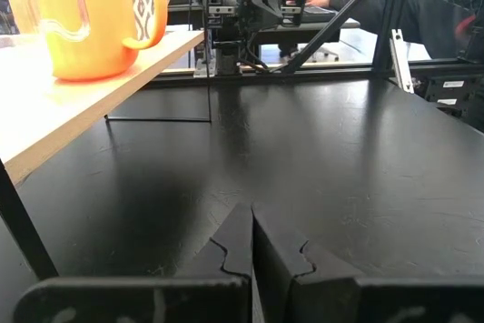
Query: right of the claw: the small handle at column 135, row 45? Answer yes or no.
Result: No
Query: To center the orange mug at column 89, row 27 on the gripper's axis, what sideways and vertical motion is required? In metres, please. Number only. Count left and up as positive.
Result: +0.098, +0.075
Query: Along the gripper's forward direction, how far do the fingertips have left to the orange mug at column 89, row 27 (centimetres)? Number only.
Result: 11.2
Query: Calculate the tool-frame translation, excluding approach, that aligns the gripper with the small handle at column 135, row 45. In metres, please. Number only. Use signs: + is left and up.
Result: +0.079, +0.066
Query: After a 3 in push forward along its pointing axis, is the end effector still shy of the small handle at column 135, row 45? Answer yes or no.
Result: Yes
